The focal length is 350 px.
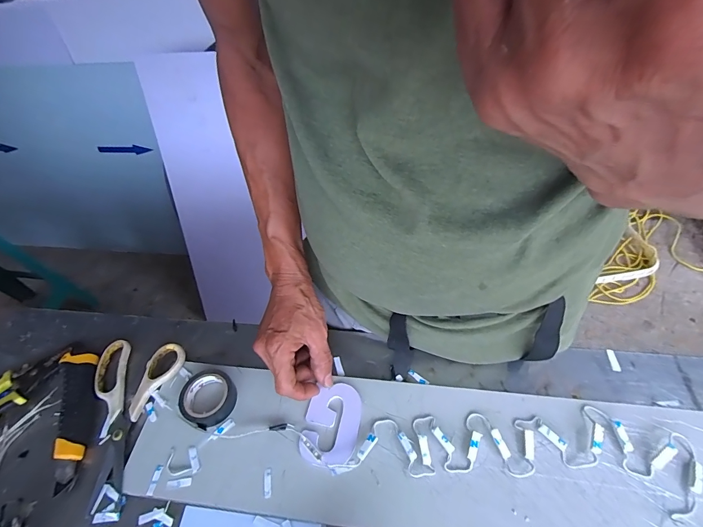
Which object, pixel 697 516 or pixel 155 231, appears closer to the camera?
pixel 697 516

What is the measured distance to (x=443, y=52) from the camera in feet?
0.532

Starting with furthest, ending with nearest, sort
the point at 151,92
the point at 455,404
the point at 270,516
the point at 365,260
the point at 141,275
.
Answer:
the point at 141,275, the point at 151,92, the point at 455,404, the point at 270,516, the point at 365,260

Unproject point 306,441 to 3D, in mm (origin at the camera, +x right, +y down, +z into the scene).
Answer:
(-45, 182, 351)

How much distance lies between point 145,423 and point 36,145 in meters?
1.513

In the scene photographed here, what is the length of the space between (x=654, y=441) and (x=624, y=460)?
0.040m

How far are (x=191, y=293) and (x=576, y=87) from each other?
5.017 feet

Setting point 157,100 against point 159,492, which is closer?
point 159,492

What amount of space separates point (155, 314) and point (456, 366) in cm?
131.5

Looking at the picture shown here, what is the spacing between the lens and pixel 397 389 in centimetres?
38.8

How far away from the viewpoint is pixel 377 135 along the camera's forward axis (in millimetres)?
227

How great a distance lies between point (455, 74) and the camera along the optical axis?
170mm

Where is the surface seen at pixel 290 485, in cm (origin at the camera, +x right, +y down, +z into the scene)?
(-6.0, 21.6, 33.3)

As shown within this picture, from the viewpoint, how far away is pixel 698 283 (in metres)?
1.340

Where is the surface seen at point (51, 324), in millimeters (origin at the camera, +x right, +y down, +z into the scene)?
(-418, 86, 471)

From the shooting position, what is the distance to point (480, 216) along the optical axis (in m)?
0.230

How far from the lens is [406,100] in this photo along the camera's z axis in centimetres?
18.8

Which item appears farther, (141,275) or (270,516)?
(141,275)

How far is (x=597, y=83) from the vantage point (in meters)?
0.074

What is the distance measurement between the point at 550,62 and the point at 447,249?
0.160 m

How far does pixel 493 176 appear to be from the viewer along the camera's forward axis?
22.8 centimetres

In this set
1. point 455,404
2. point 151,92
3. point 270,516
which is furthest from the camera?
point 151,92

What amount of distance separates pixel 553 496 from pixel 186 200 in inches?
44.72
